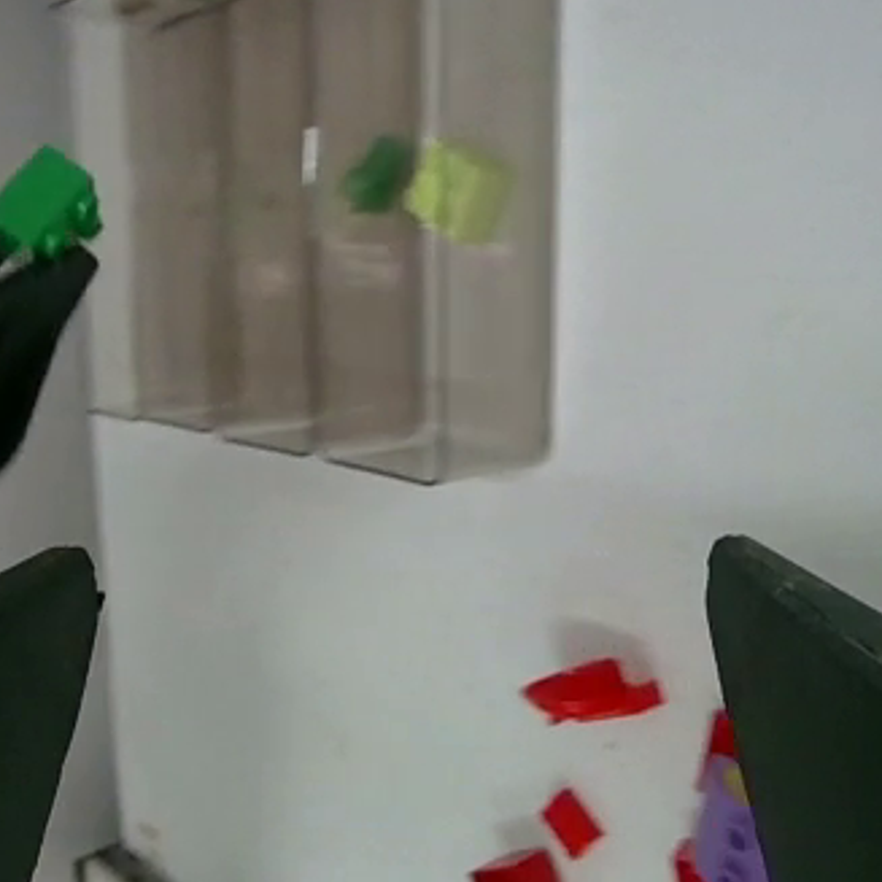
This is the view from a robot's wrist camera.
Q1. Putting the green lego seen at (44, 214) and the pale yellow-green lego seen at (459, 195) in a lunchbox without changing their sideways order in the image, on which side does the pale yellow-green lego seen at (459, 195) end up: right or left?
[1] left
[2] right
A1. 2

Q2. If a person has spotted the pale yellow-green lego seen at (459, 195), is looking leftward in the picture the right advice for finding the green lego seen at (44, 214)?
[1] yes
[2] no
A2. 1

